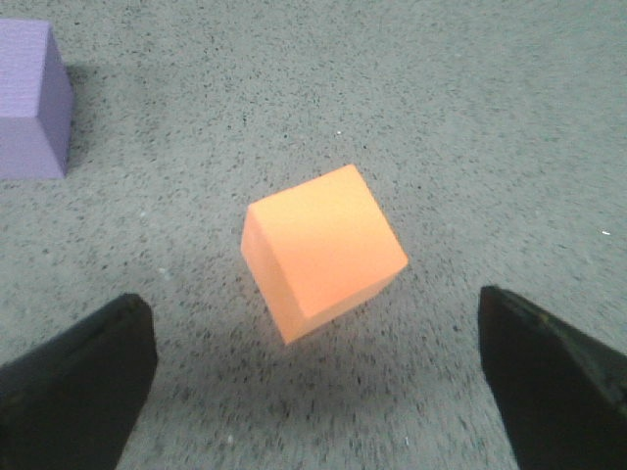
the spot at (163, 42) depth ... 0.330 m
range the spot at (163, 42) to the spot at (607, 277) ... 0.338 m
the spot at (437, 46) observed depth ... 0.384 m
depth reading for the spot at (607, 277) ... 0.321 m
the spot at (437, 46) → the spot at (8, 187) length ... 0.314 m
